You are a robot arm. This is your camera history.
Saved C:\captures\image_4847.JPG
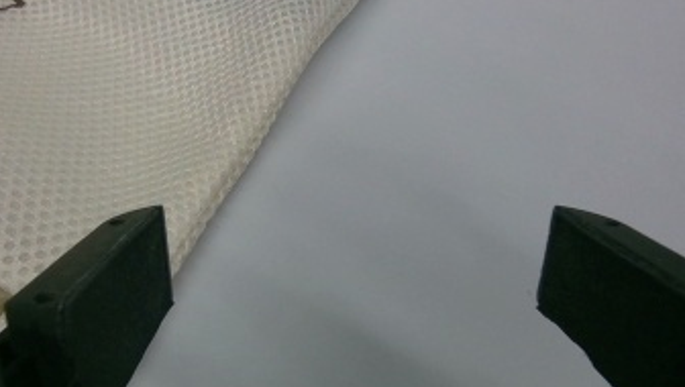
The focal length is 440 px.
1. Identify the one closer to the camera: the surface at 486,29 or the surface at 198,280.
The surface at 198,280
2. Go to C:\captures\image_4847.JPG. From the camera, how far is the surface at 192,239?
14 cm
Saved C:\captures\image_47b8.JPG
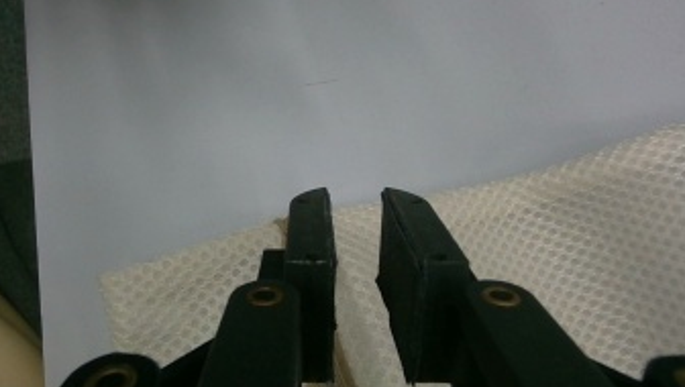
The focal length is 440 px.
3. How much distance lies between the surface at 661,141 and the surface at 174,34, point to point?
20 cm
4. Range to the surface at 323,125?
18 cm
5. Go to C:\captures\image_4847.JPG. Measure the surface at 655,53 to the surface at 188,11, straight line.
25 cm
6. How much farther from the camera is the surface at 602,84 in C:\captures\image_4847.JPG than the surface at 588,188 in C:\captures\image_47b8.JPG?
6 cm
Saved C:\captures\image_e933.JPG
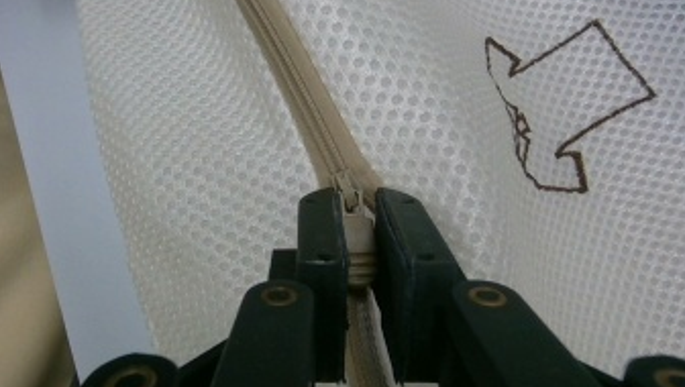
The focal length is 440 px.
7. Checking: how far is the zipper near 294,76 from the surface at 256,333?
8 cm
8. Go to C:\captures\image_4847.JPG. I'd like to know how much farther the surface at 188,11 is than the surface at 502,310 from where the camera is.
3 cm
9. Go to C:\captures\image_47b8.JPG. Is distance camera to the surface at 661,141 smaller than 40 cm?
Yes
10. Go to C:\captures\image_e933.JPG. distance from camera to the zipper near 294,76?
12 cm
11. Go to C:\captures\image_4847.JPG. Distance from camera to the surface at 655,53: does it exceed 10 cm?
Yes
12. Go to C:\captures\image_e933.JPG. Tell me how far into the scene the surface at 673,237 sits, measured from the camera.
15 cm
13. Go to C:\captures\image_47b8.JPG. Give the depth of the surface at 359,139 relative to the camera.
18 cm
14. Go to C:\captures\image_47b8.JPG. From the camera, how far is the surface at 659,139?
16 cm
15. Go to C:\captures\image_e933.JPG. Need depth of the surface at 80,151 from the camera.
18 cm
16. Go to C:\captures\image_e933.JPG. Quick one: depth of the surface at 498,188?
12 cm
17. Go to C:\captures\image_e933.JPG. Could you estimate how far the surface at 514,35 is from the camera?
17 cm
